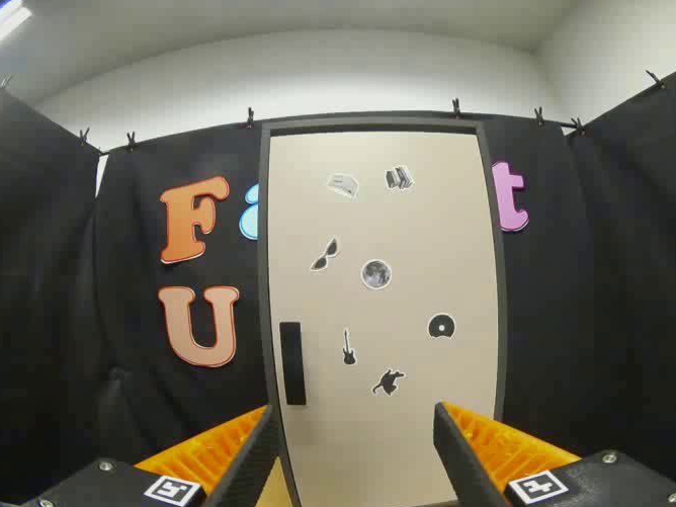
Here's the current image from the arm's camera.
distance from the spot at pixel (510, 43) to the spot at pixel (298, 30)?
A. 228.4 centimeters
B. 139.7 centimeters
B
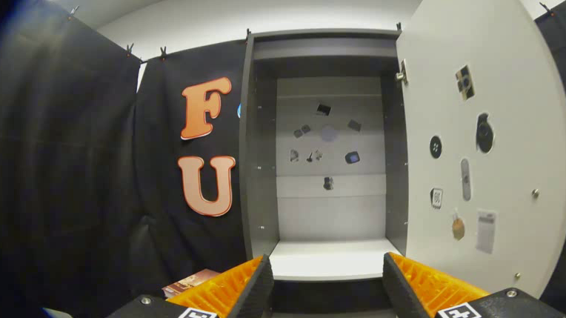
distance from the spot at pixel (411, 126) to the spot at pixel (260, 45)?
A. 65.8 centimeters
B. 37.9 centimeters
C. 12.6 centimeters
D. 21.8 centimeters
B
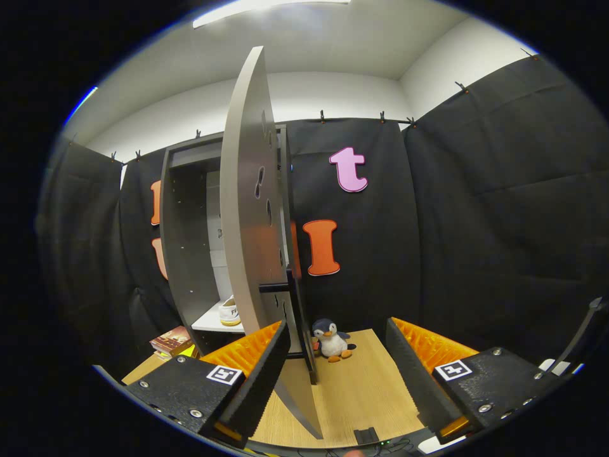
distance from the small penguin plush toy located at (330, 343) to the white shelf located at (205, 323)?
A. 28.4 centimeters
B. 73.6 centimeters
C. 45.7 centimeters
C
